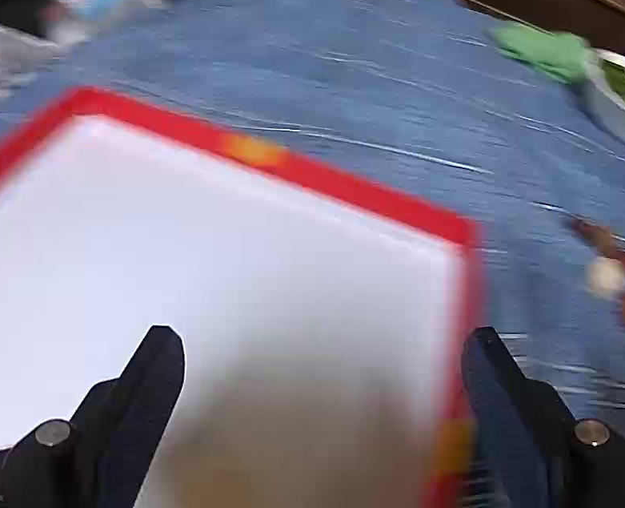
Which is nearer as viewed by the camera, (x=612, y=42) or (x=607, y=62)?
(x=607, y=62)

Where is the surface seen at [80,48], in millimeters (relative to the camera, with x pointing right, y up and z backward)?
(-187, 159, -338)

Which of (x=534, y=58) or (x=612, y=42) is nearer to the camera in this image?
(x=534, y=58)

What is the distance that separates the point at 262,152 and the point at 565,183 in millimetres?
226

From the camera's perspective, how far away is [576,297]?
26.4 cm

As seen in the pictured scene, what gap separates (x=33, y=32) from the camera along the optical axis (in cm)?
83.0

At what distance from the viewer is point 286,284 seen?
9.18 inches

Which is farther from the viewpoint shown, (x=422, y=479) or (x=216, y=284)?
(x=216, y=284)

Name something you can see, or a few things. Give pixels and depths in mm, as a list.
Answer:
- blurred tan fruit (215, 491): 162 mm
- red-rimmed white tray (265, 155): 267 mm

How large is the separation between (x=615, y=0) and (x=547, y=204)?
2.071 ft

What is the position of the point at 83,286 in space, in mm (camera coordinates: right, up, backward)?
(-103, -16, -207)

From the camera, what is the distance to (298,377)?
201 millimetres

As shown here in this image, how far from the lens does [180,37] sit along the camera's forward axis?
0.380 meters

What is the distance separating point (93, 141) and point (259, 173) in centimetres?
10.5

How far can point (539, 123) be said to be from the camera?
410 mm

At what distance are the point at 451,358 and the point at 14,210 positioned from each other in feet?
0.760

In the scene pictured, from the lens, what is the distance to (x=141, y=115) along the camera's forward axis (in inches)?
10.76

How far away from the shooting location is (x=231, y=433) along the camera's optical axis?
0.179 meters
